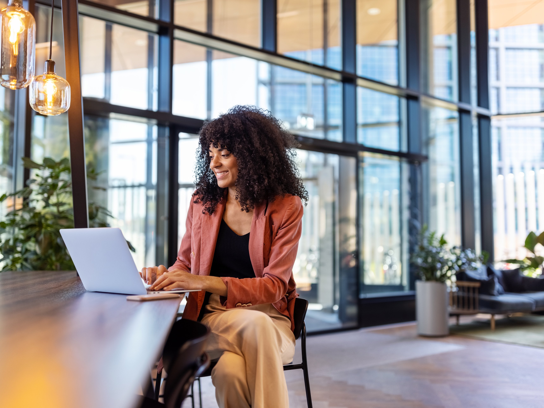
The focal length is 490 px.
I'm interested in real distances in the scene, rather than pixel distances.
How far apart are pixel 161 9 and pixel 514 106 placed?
5.67 m

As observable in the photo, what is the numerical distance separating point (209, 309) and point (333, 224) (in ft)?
12.9

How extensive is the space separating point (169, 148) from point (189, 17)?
53.4 inches

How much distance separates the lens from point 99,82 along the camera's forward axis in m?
4.22

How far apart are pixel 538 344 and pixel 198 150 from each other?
431cm

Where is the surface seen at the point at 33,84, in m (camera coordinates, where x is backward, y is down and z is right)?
(-1.96, -0.48, -0.96)

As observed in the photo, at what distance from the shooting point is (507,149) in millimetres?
7558

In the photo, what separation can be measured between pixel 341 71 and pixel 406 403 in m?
3.98

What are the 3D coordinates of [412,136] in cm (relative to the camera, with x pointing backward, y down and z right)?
(-652, -91, 188)

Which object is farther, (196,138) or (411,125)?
(411,125)

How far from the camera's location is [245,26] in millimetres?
5216

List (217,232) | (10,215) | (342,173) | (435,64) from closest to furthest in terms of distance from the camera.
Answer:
(217,232) → (10,215) → (342,173) → (435,64)

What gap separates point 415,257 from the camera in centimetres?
543

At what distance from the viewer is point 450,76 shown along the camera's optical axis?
720 cm

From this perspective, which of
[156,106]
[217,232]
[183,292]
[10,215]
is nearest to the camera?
[183,292]

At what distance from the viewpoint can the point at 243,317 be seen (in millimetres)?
1511

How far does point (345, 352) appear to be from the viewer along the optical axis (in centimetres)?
444

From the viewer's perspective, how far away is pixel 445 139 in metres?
7.14

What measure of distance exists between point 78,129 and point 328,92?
3.70 m

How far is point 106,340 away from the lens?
0.84 meters

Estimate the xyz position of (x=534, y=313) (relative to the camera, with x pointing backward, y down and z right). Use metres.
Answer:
(-6.87, 1.54, 3.71)

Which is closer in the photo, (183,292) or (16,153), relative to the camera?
(183,292)

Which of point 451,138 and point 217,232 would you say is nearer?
point 217,232
